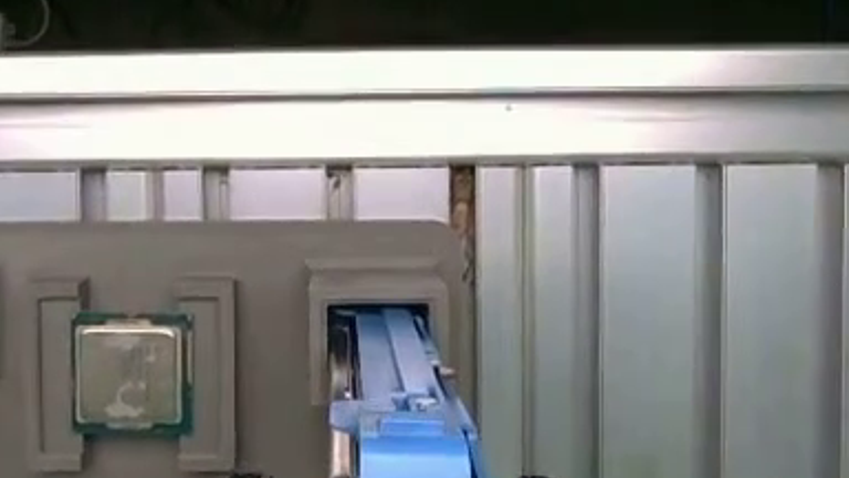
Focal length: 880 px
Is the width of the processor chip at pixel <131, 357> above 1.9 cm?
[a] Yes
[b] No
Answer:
a
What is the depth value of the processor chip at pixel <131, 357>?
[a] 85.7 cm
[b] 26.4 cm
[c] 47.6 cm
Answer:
b
